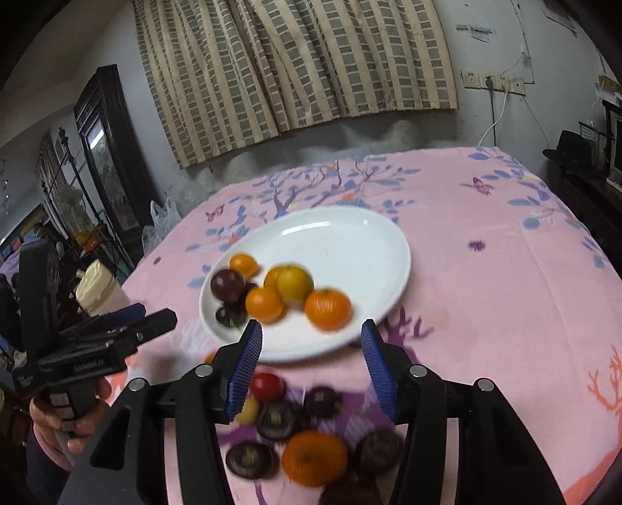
Going by depth from the camera, is the spot at pixel (392, 122) the nearer one relative to the mushrooms seen at (277, 422)?
=> No
Going by depth from the camera, is the spot at pixel (494, 314) the nearer one relative to the spot at pixel (213, 293)?
=> Yes
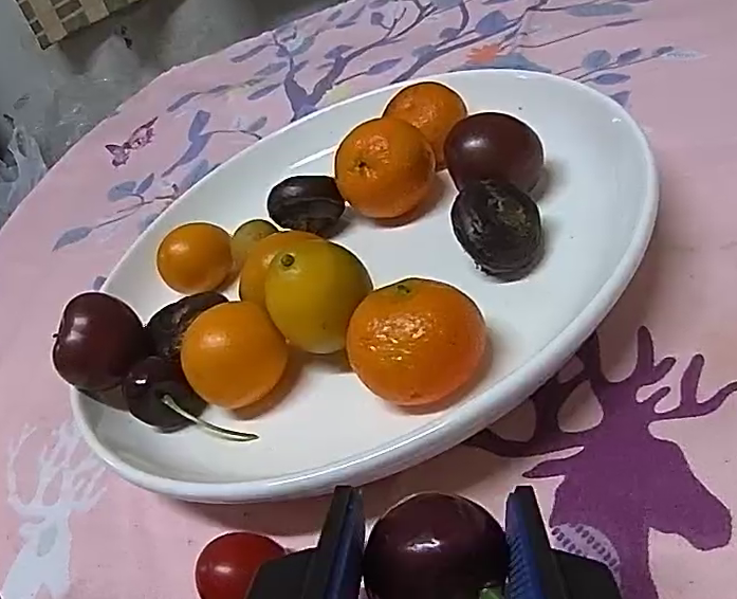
Going by depth from the camera, is the dark cherry seen at (434, 568) the nearer one relative to the spot at pixel (495, 365)?
=> Yes
Going by depth from the camera, is the spot at pixel (599, 109) the nearer one relative to the spot at pixel (249, 530)?
=> No
